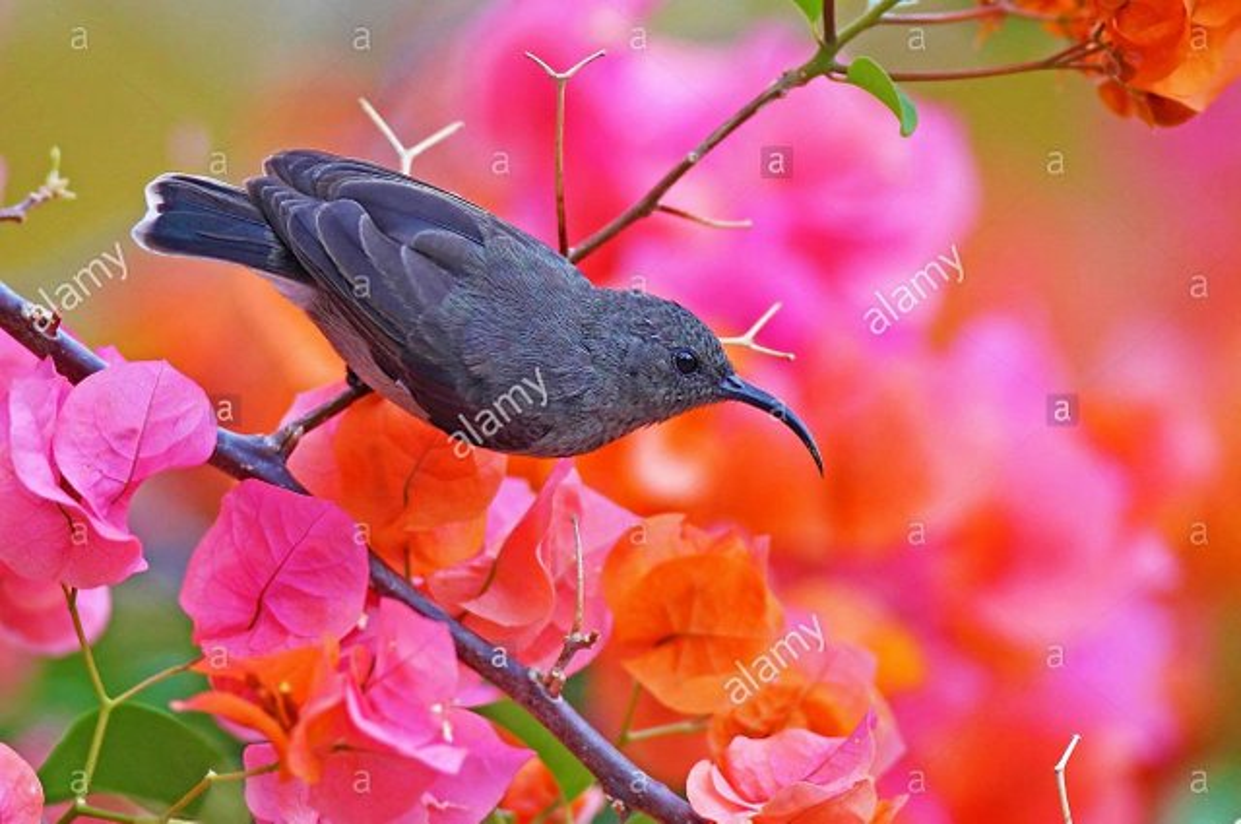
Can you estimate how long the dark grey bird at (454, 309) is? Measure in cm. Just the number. 11.5
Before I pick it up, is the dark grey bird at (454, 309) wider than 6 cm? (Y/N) N
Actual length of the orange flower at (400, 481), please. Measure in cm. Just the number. 3.2
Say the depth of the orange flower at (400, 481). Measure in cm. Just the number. 35.1
